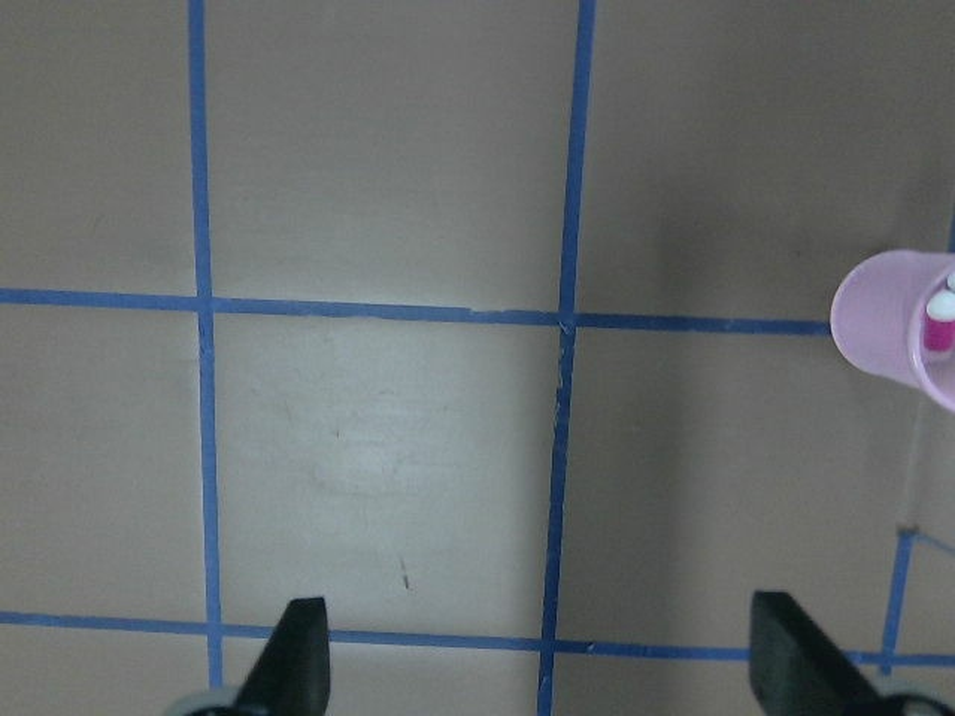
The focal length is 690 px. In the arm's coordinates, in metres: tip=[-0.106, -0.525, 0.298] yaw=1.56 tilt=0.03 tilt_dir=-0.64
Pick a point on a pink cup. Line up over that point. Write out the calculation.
Pink cup: at (876, 319)
Going straight down, the gripper lands at: (511, 382)
Error right in the picture ≈ 0.207 m
Error up in the picture ≈ 0.043 m
Picture right, in the arm's axes = (cos(yaw), sin(yaw)) = (cos(1.56), sin(1.56)) = (0.011, 1.000)
Picture up, in the arm's axes = (-sin(yaw), cos(yaw)) = (-1.000, 0.011)
Move = error right * picture right + error up * picture up = 0.207 * (0.011, 1.000) + 0.043 * (-1.000, 0.011) = (-0.041, 0.207) m
New position = tip + move = (-0.106, -0.525) + (-0.041, 0.207) = (-0.147, -0.318) m
Distance to move = sqrt((-0.041)^2 + 0.207^2) = 0.211 m
Already lined up (within 0.02 m)? 0.211 >= 0.02, so no
